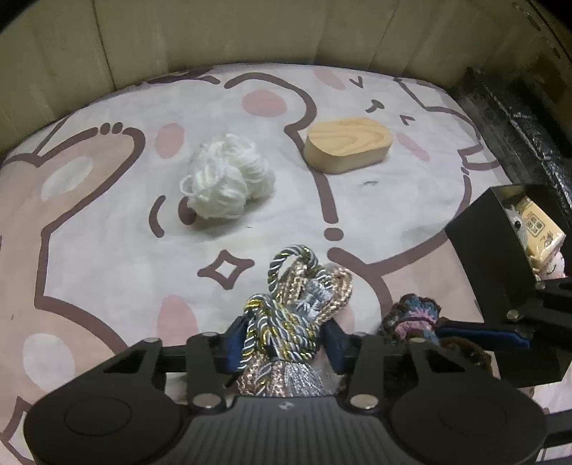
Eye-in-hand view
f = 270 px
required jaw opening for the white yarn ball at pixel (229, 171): 55 mm
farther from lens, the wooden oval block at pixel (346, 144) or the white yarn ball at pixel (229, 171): the wooden oval block
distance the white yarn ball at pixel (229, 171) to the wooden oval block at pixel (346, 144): 112 mm
